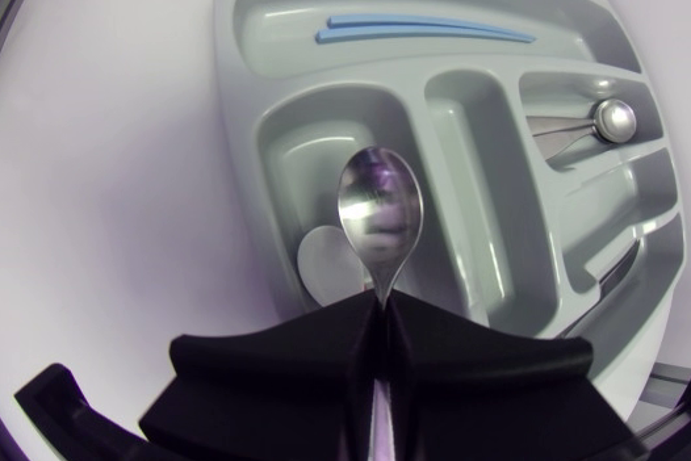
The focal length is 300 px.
(1) What size is the spoon along its longest edge, in m?
Solution: 0.040
(2) How wide does the hand have to open to take the spoon, in m?
Solution: 0.026
(3) Report the depth value at the spoon. (in m)
Solution: 0.095
